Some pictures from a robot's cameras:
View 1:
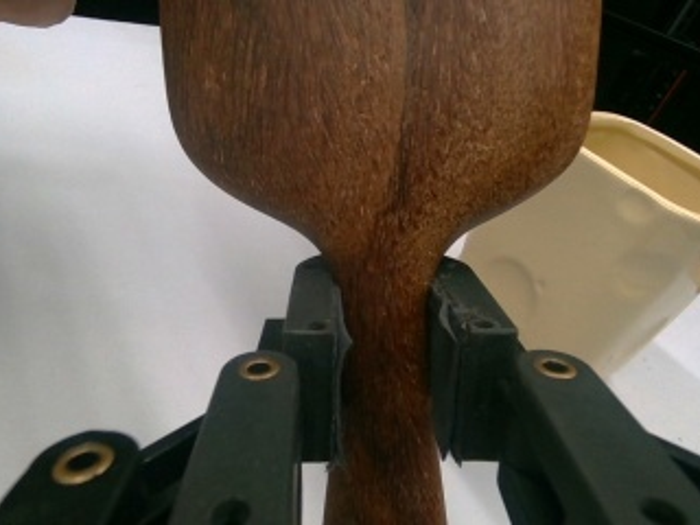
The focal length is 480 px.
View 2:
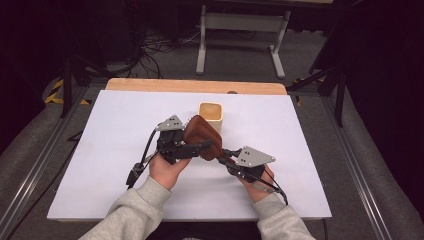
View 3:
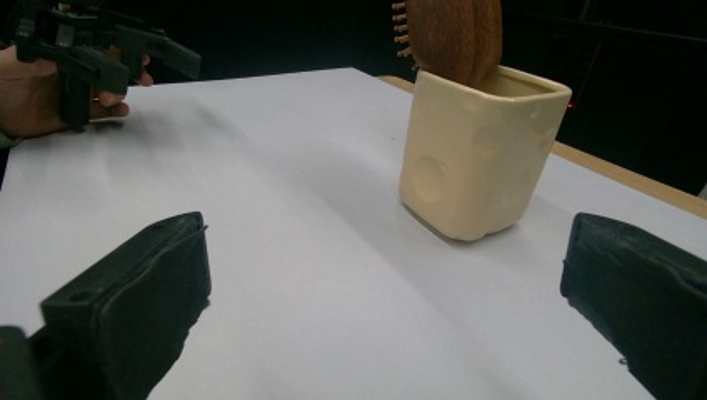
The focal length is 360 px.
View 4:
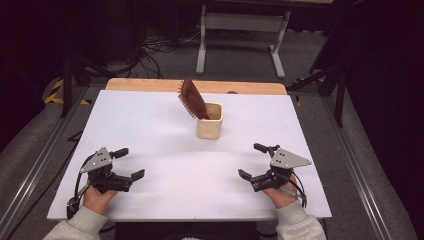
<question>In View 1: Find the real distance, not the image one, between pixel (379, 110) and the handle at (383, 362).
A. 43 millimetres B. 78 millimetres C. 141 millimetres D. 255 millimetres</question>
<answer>A</answer>
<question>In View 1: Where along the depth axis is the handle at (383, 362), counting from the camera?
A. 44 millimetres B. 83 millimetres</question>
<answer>B</answer>
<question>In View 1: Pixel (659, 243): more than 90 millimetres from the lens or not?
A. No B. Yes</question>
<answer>B</answer>
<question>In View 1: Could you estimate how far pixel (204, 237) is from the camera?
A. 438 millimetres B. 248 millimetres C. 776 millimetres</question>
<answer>B</answer>
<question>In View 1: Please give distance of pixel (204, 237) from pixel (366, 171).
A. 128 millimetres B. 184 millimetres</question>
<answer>B</answer>
